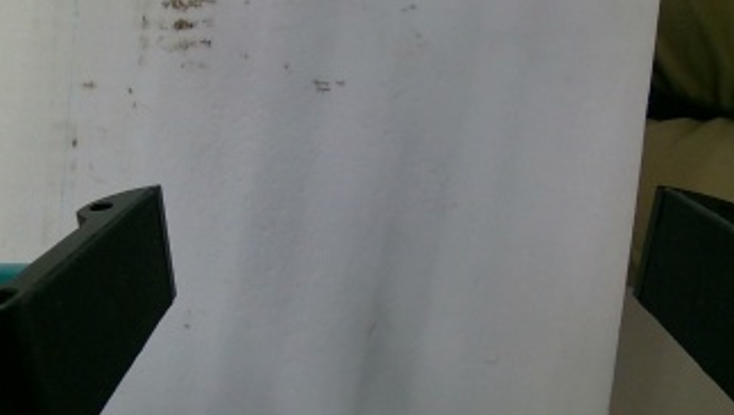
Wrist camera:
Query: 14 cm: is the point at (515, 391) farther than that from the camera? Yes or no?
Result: yes
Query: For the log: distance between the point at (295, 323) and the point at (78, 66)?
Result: Estimated: 18.0 cm.
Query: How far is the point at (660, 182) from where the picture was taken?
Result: Estimated at 39.0 cm.
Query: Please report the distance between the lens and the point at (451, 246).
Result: I'd estimate 25.3 cm.
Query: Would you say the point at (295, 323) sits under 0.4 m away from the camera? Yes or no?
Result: yes
